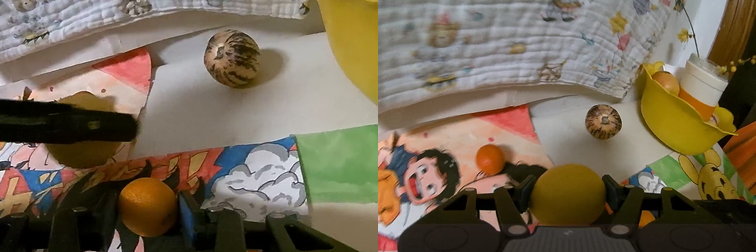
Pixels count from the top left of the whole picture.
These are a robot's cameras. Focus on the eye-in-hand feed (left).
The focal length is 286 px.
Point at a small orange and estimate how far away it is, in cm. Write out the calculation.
Pixel: (147, 198)
Edge pixels: (148, 177), (148, 237)
Apparent span = 237 − 177 = 60 px
Real span ≈ 3.1 cm
Depth = focal length × real span / apparent span = 286 × 3.1 / 60 = 14.8 cm
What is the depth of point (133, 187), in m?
0.140
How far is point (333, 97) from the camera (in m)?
0.185
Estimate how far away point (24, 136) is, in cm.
12.1
